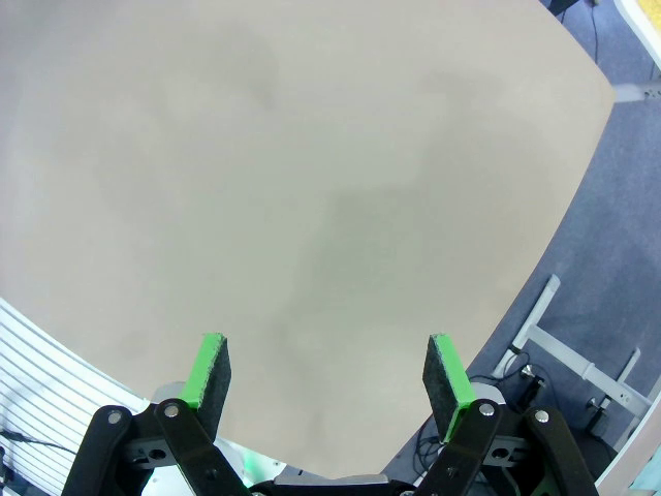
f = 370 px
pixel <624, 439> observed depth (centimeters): 176
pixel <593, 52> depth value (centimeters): 121
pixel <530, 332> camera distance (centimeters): 134
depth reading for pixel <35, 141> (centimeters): 26
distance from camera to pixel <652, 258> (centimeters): 148
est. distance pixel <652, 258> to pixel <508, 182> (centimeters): 192
